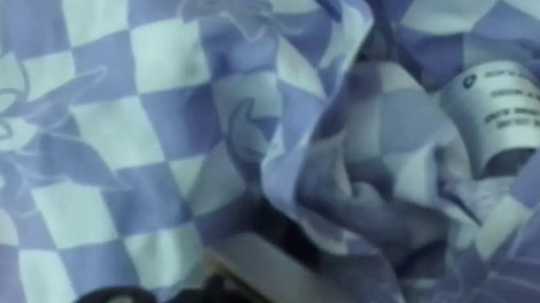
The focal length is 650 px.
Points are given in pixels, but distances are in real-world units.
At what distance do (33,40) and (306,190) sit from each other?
6.2 cm

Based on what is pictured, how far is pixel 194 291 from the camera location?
0.124 metres

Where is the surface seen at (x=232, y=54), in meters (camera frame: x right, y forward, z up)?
(-0.007, 0.123, 0.018)

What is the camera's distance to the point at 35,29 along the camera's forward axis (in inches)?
5.22

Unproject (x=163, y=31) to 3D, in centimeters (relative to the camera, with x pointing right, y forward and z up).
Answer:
(-1.9, 12.2, 2.2)

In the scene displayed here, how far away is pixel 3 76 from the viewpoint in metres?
0.135

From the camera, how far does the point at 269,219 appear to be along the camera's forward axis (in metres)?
0.133

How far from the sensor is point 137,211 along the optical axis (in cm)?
12.8

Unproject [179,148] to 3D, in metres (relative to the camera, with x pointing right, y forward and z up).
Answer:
(-0.017, 0.125, 0.001)

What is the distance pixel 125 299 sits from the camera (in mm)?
110

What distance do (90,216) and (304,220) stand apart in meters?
0.042

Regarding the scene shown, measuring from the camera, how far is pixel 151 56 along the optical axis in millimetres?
123

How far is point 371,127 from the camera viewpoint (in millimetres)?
123

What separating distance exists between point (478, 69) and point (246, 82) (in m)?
0.046

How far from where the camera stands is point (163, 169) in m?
0.125
